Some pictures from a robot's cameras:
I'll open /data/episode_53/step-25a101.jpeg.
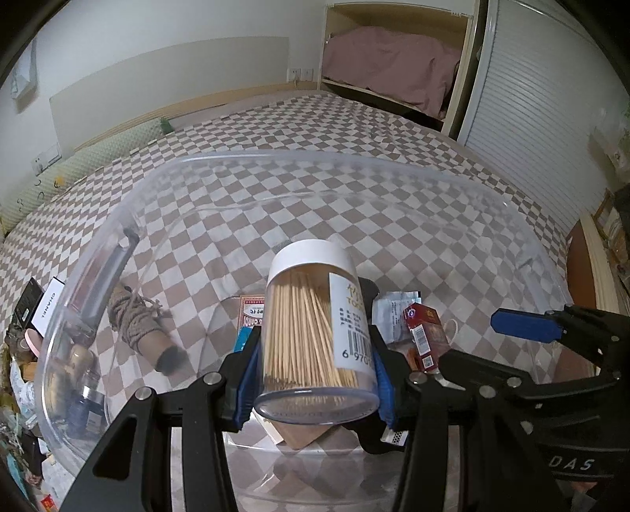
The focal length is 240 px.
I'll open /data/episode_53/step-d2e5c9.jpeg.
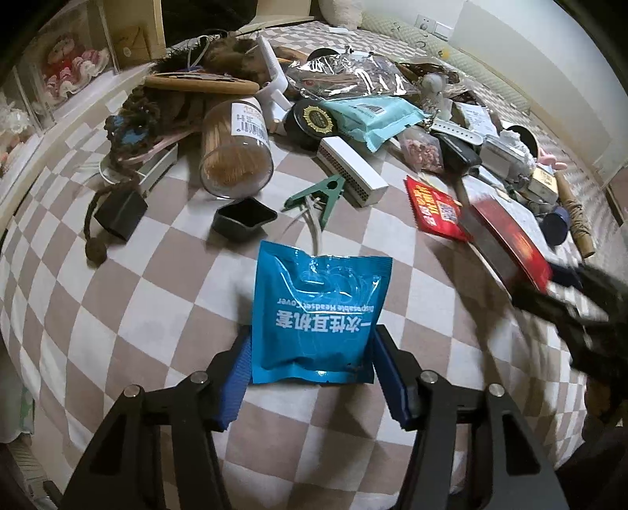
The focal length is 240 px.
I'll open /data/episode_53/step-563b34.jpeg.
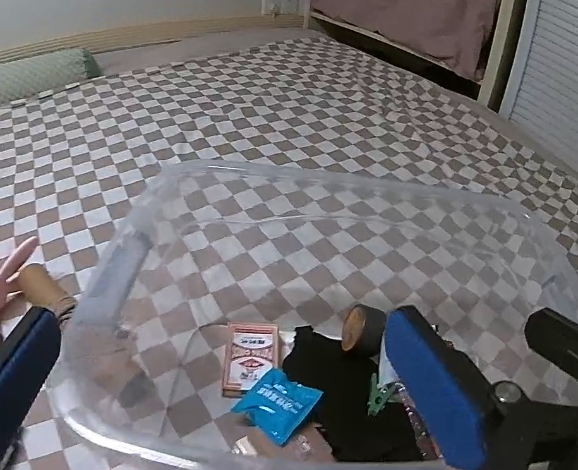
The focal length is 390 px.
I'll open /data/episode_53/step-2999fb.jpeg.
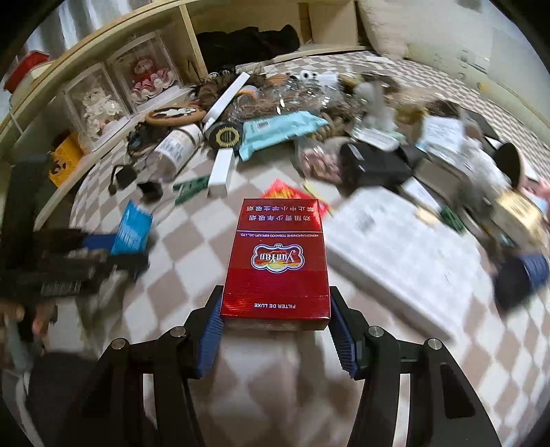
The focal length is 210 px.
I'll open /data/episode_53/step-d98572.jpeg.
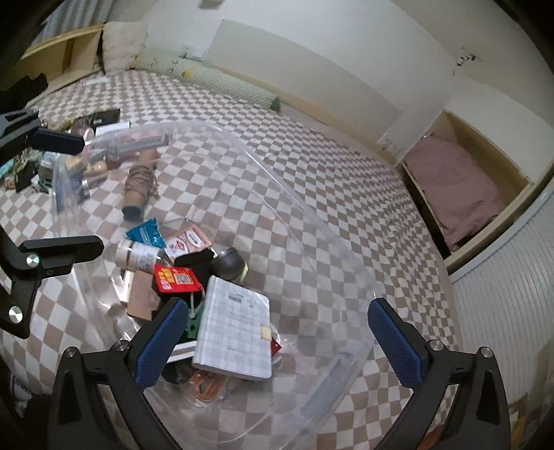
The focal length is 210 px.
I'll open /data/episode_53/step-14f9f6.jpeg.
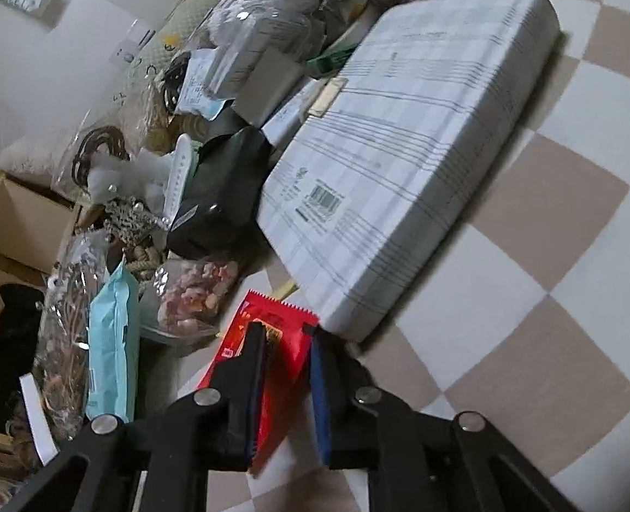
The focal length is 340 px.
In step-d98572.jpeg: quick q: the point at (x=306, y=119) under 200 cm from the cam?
yep
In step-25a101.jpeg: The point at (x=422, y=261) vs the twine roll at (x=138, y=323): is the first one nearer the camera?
nope
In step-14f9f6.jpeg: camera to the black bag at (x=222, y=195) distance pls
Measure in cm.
16.2 cm
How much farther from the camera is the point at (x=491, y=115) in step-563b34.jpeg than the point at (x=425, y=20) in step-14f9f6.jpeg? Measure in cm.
86.0 cm
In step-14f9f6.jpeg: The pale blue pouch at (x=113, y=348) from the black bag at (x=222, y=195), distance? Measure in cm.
10.3 cm
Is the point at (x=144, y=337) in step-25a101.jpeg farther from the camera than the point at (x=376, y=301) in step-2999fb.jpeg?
yep
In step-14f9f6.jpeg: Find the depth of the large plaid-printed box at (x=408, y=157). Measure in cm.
10.5 cm
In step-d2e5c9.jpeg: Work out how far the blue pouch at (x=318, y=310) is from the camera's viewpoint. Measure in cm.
10.1 cm
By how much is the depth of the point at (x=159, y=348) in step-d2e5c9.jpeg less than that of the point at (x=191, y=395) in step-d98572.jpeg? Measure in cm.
11.3 cm
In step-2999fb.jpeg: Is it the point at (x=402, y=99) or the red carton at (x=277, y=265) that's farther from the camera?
the point at (x=402, y=99)
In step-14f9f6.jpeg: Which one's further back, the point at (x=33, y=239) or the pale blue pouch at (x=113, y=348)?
the point at (x=33, y=239)
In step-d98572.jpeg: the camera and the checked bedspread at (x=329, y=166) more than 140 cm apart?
nope
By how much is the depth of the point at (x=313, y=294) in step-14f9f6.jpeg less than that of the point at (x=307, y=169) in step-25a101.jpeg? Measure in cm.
9.4 cm
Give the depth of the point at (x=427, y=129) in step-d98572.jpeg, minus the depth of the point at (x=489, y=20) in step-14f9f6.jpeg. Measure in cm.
91.2 cm
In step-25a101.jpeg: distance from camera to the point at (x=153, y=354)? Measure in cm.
23.8 cm
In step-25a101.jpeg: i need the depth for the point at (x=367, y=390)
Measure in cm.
7.6 cm
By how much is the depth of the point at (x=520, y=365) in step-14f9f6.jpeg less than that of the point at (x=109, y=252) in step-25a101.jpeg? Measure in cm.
6.2 cm
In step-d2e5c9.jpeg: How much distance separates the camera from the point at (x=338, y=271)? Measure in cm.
10.6 cm
